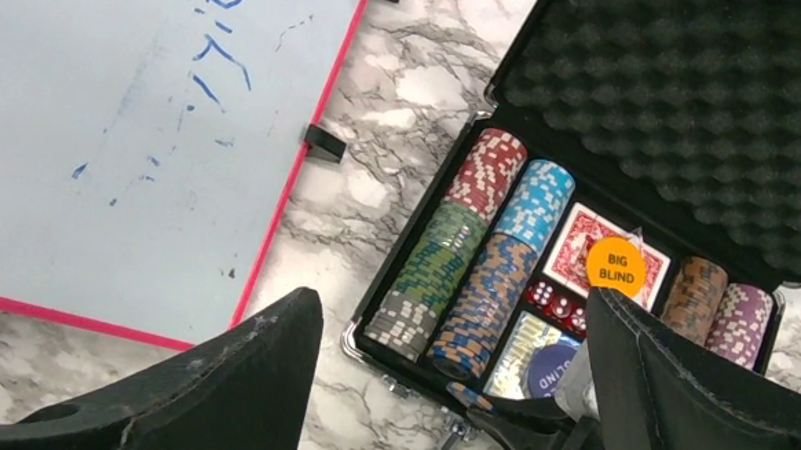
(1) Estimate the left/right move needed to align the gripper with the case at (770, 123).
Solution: right 19.2 centimeters
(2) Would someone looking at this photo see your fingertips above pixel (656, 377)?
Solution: yes
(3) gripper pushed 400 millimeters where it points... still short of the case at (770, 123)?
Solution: no
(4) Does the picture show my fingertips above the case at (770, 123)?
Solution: no
